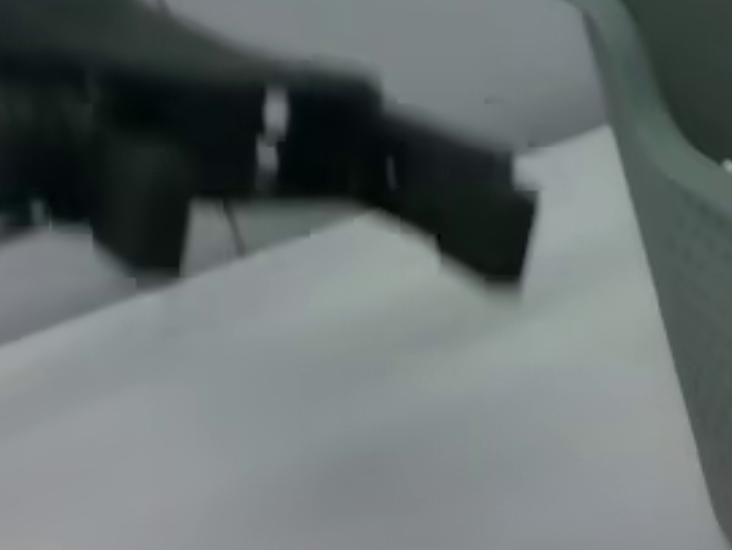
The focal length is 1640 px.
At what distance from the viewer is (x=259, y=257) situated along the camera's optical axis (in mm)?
859

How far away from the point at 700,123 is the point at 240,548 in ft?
0.753

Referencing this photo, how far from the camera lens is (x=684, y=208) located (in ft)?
1.453

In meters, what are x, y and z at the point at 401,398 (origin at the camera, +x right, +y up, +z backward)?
(0.014, -0.050, -0.679)

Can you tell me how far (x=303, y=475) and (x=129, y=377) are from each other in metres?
0.152

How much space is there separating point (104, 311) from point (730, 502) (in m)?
0.423

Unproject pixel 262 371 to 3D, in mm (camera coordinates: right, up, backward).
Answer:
(-46, -43, -737)

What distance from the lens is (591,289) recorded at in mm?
719

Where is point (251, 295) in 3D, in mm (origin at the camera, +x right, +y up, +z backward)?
(-56, -10, -815)

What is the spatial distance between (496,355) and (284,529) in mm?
127

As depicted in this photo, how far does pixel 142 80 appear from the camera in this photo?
14.89 inches

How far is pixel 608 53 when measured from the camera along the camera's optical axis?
437mm

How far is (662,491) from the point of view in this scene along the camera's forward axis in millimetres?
572

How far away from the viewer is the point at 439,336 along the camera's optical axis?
2.361 feet

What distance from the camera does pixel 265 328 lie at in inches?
30.59

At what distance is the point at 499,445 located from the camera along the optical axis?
2.061 feet
